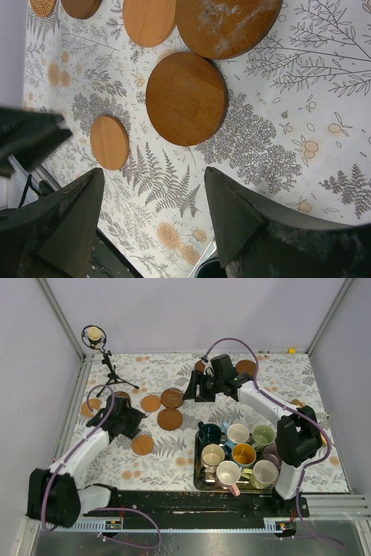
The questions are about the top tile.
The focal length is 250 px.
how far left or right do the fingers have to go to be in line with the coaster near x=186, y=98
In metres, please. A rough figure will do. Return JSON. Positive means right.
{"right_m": 0.04}
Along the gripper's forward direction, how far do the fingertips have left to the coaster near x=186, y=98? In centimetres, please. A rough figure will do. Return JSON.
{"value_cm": 14}
